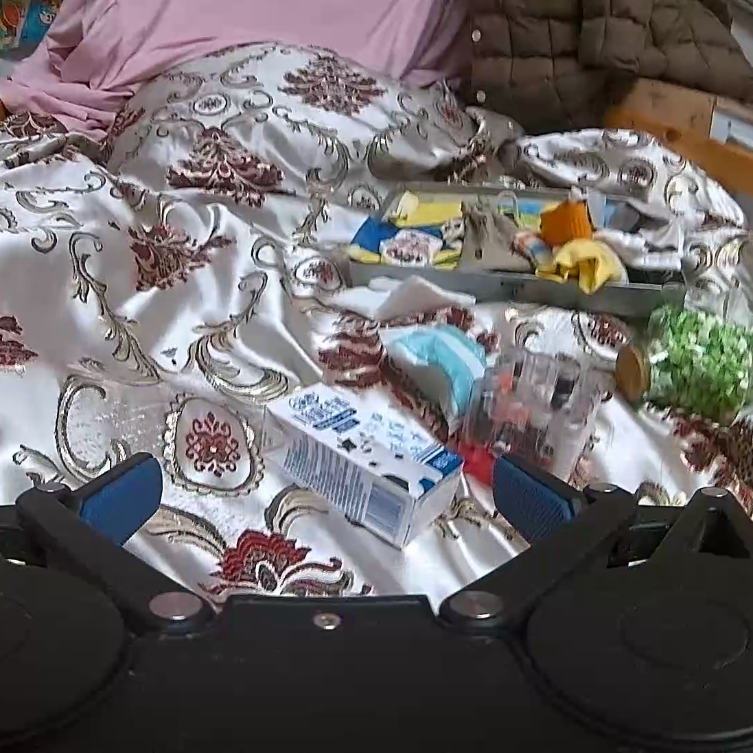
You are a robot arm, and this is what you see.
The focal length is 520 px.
The estimate for the length of the white-and-blue printed carton is 12.1 cm.
Going straight from the white-and-blue printed carton seen at (363, 460) to the crumpled light-blue soft cloth seen at (435, 352) covers 13.0 cm.
The z-distance from the camera to the grey shallow tray is 48.2 cm.
